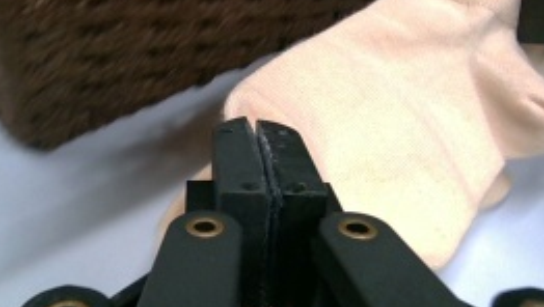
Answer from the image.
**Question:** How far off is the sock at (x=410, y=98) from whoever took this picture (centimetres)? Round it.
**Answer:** 17 cm

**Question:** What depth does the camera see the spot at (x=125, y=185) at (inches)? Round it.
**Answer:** 6 in

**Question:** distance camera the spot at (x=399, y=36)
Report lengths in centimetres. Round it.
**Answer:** 17 cm

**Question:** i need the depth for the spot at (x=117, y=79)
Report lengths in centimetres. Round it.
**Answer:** 16 cm

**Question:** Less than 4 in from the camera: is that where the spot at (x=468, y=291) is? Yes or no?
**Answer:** no

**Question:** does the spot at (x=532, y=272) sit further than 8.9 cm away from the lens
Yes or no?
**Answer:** yes

